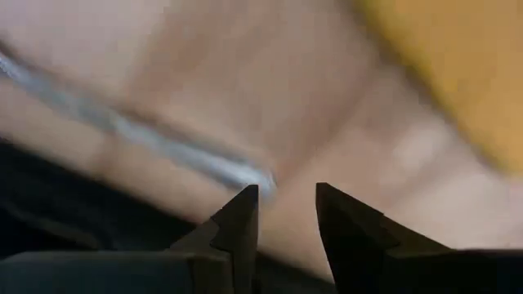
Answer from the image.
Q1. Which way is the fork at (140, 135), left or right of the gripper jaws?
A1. left

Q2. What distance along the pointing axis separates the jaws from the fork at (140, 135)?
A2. 12 millimeters

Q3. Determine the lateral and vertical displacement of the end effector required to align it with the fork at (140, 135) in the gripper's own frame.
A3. left 63 millimeters, then up 22 millimeters

